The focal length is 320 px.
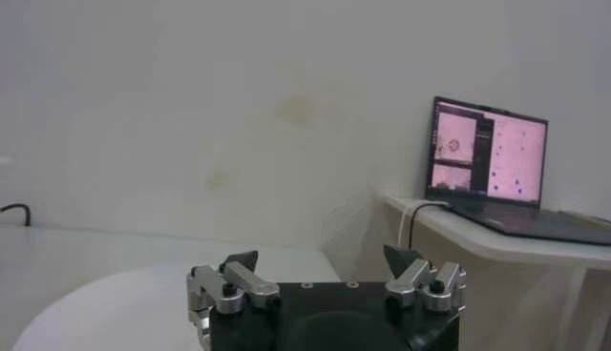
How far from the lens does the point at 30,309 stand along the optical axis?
39.8 centimetres

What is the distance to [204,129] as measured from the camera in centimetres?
68.5

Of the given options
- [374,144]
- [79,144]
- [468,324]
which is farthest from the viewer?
[468,324]

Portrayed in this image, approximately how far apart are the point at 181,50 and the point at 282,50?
0.212 m

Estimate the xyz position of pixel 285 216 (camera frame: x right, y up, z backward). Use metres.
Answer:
(-0.052, -0.083, -0.752)

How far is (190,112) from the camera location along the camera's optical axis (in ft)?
2.212

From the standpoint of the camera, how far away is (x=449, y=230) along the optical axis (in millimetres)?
521

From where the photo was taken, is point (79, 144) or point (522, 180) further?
point (522, 180)

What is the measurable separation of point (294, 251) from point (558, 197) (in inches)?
31.90

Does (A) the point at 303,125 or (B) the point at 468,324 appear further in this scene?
(B) the point at 468,324

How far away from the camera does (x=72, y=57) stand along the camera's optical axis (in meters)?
0.613

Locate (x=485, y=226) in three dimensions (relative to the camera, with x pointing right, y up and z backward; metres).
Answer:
(0.321, -0.082, -0.565)

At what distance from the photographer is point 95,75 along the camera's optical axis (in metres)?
0.626

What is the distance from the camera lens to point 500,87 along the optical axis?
2.737ft

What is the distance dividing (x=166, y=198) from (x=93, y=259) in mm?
187

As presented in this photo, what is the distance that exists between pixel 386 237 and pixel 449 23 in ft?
1.839

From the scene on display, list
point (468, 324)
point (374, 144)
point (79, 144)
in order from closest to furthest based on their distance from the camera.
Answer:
point (79, 144) < point (374, 144) < point (468, 324)

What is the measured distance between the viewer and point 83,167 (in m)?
0.643

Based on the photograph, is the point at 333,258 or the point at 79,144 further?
the point at 333,258

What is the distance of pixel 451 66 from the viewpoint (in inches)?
31.31

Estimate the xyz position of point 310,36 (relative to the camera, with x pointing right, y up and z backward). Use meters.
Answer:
(0.006, 0.327, -0.710)

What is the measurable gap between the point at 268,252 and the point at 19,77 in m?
0.599

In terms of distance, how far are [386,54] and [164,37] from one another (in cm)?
49.6
